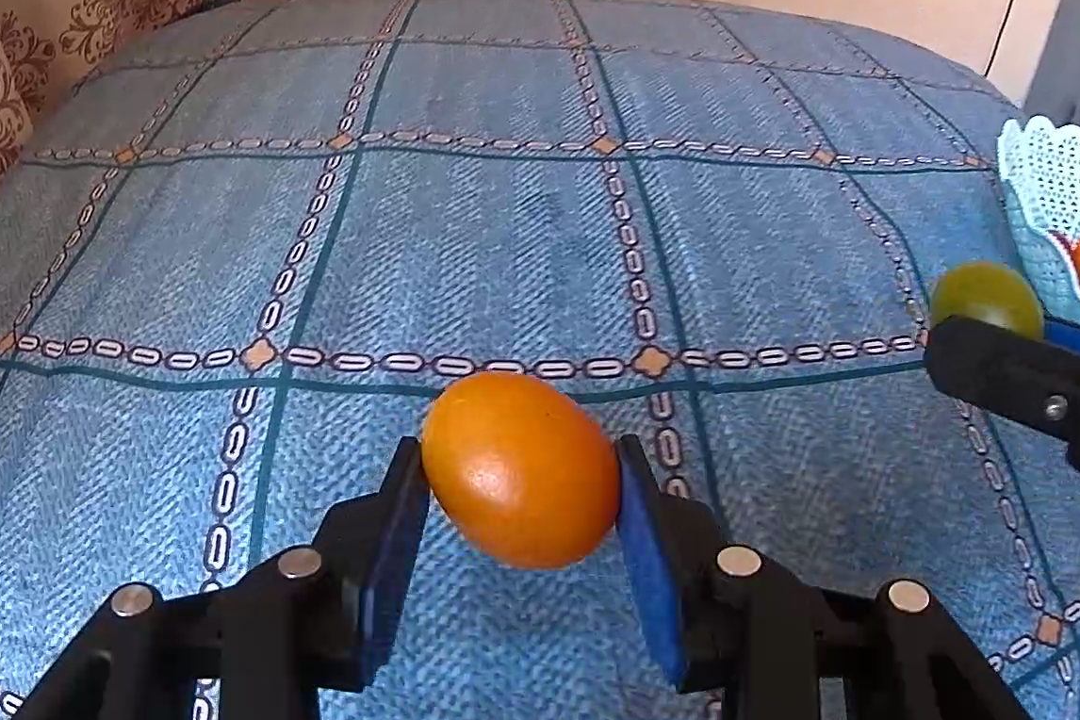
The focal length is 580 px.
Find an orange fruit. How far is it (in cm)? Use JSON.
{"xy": [522, 470], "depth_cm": 10.2}
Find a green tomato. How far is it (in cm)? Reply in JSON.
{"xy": [988, 291], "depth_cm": 10.5}
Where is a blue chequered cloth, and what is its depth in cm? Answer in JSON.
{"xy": [229, 274], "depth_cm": 20.0}
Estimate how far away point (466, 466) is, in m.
0.103
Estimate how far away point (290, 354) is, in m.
0.177
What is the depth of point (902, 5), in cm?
97.2
